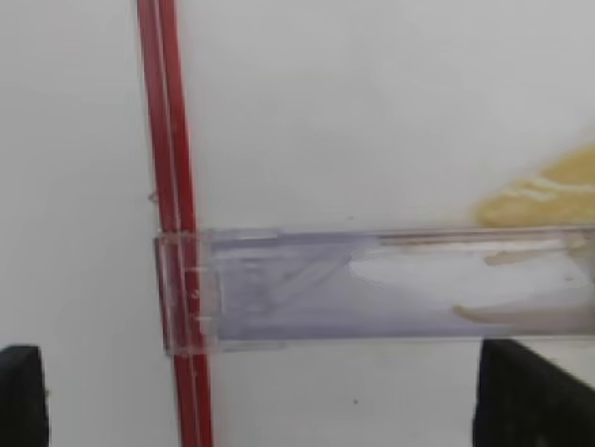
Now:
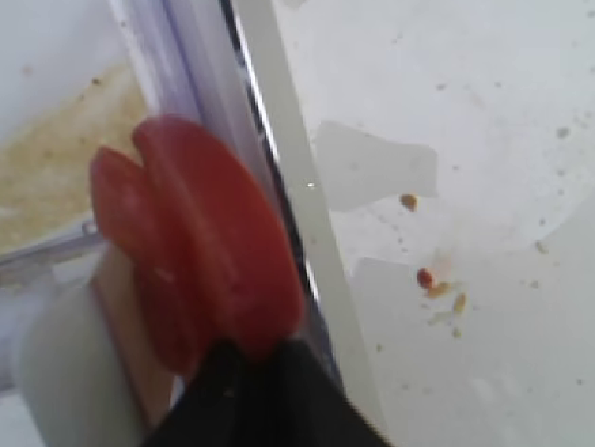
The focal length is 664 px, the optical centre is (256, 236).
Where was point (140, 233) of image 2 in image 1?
out of view
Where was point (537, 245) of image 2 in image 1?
out of view
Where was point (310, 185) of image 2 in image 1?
out of view
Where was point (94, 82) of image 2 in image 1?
out of view
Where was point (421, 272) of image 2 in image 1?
out of view
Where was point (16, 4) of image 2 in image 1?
out of view
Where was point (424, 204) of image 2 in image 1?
out of view
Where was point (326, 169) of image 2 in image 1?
out of view
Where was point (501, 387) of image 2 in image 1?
out of view
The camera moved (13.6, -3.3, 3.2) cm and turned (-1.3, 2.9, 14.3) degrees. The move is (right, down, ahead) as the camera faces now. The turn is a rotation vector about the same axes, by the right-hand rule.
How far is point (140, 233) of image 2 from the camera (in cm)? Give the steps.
In image 1: out of view, so can't triangulate
Estimated depth ≈ 12.4 cm
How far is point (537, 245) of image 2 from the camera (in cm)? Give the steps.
In image 1: out of view, so can't triangulate
Estimated depth ≈ 16.2 cm
